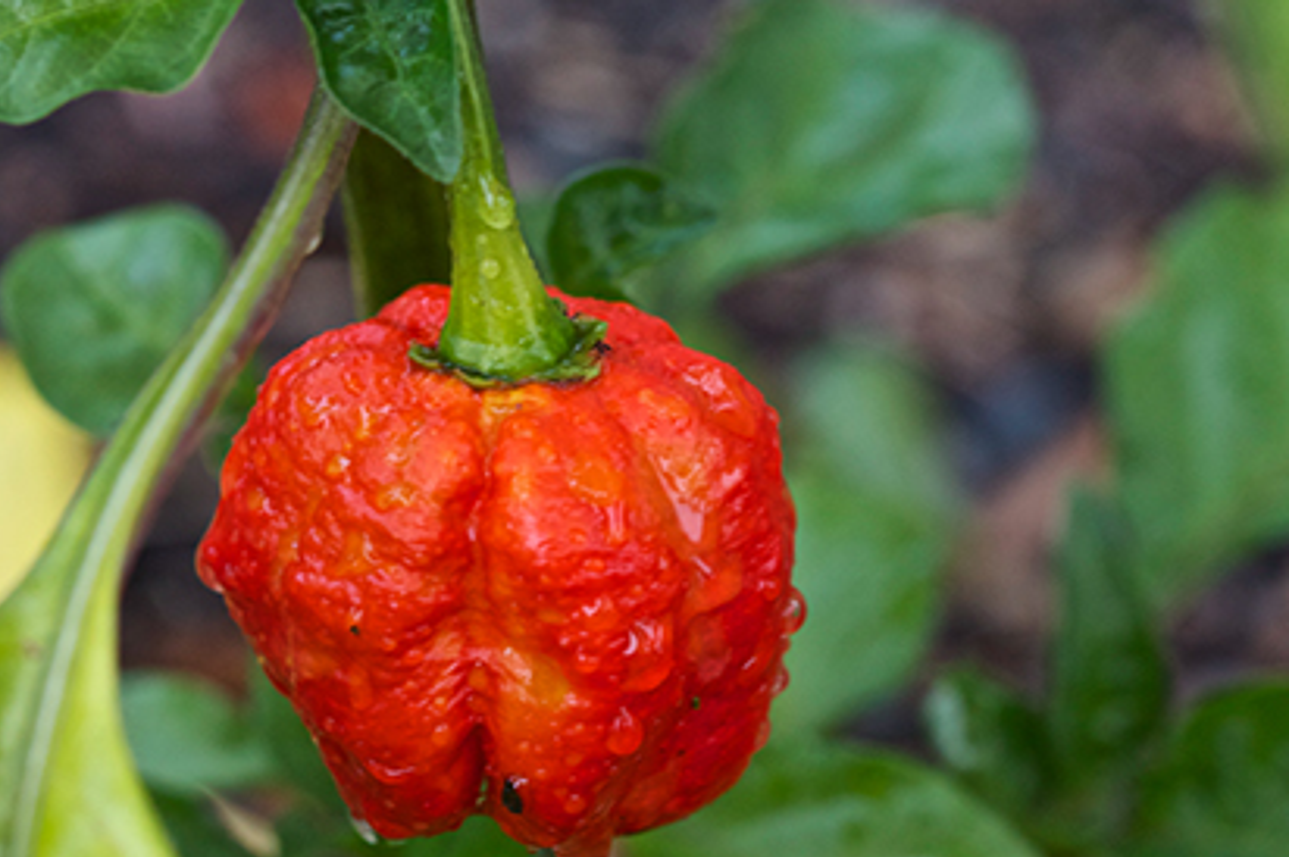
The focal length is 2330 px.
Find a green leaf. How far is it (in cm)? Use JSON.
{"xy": [865, 533], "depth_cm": 26.7}
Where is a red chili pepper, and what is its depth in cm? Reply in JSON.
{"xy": [511, 577], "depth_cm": 14.4}
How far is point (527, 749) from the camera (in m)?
0.146
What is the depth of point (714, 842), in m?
0.213
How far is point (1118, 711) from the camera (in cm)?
24.2
